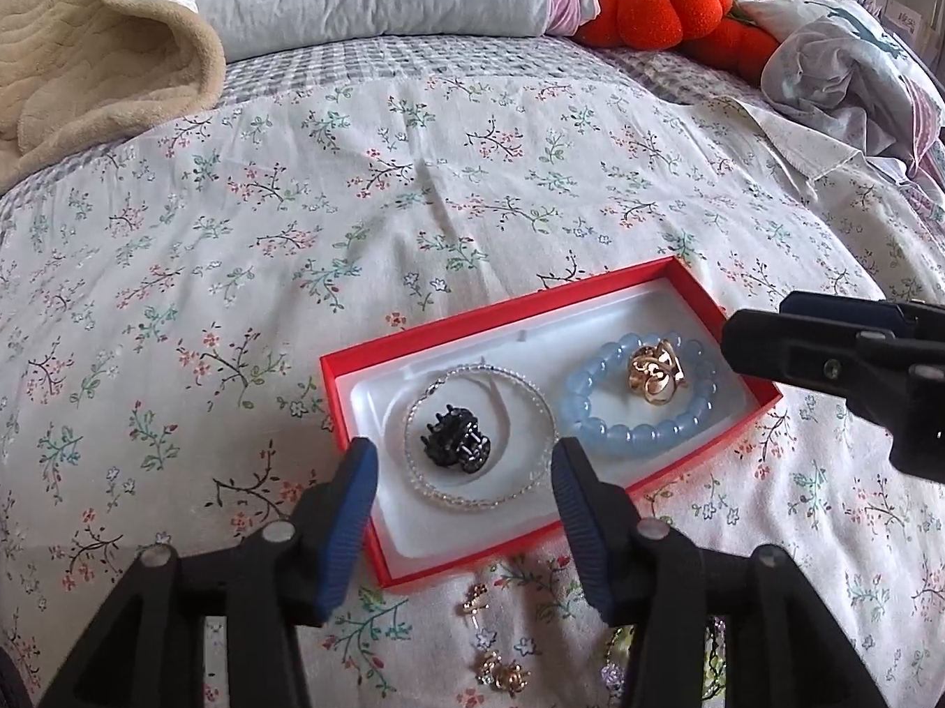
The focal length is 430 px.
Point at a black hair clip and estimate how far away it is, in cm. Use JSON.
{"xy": [454, 442], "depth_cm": 15.7}
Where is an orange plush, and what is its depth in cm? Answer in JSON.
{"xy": [660, 14], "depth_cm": 52.3}
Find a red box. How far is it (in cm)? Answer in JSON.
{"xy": [454, 328], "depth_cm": 17.8}
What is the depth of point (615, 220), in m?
0.299
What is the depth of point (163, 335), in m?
0.229
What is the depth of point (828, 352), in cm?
7.8
